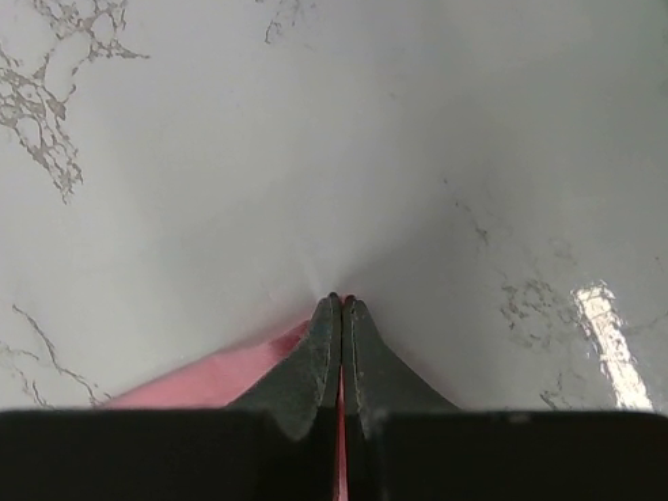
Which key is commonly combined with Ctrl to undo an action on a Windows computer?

The Z key.

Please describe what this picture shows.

A dark two-fingered gripper is positioned over a pale, marble-patterned surface, with a pink item at its fingertips.

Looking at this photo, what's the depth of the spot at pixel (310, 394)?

3.3 inches

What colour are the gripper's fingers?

Dark grey or black.

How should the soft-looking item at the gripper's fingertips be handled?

Grip it gently and lift slowly.

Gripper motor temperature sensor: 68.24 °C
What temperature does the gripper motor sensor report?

The gripper motor sensor reports a temperature of 68.24 °C.

